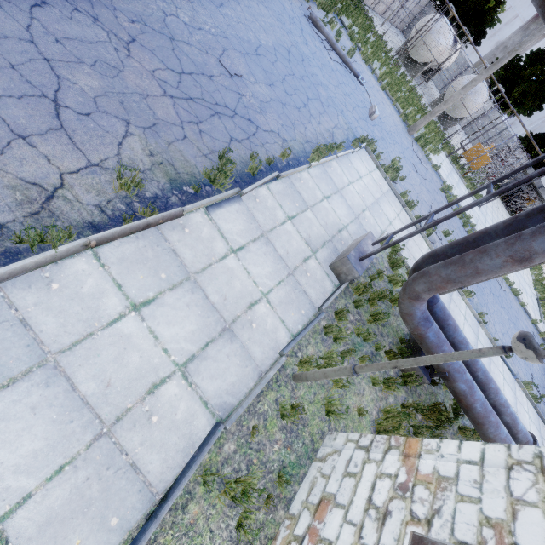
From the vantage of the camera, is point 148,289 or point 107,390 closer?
point 107,390

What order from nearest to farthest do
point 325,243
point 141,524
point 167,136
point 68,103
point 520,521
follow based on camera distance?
1. point 520,521
2. point 141,524
3. point 68,103
4. point 167,136
5. point 325,243

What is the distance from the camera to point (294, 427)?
4480 mm

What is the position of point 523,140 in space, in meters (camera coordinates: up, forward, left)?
(16.76, 34.72, -31.95)

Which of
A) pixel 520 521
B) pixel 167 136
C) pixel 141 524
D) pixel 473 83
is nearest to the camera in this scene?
pixel 520 521

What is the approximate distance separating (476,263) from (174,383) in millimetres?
5406

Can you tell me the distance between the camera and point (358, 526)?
316cm

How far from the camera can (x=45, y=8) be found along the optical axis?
458 cm

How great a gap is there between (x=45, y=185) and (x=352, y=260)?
5.67 meters

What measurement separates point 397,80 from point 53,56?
22.8m

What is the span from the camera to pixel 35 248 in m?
3.27

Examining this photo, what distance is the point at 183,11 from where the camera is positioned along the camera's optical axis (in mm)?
7020

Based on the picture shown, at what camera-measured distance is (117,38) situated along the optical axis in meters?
5.30

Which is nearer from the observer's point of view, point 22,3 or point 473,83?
point 22,3

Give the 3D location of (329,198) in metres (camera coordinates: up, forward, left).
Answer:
(2.16, 8.01, -1.69)

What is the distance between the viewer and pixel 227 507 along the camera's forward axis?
137 inches

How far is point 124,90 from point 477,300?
1542 centimetres

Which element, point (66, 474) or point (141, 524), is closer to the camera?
point (66, 474)

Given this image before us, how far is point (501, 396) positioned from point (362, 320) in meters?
4.16

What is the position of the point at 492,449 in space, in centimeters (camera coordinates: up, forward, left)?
(-196, 302, -244)

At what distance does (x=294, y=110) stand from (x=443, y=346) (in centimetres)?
797

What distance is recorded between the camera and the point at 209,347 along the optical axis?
4.06 meters

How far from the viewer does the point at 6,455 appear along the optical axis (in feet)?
8.36
